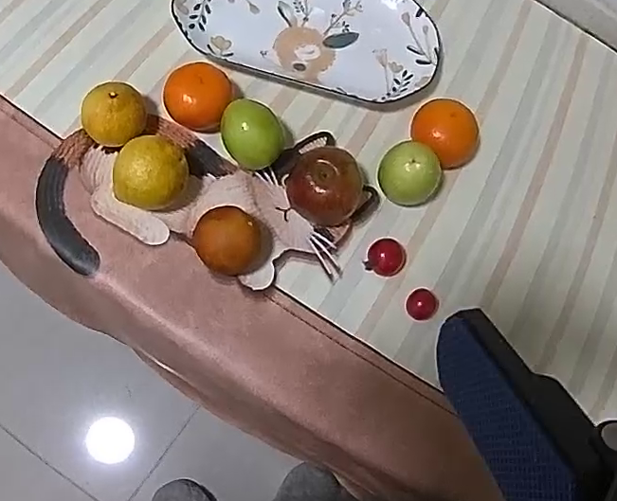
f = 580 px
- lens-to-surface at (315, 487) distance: 1132 mm.
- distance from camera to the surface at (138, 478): 1132 mm.
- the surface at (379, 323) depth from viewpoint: 498 mm.
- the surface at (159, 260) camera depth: 484 mm.
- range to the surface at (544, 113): 596 mm.
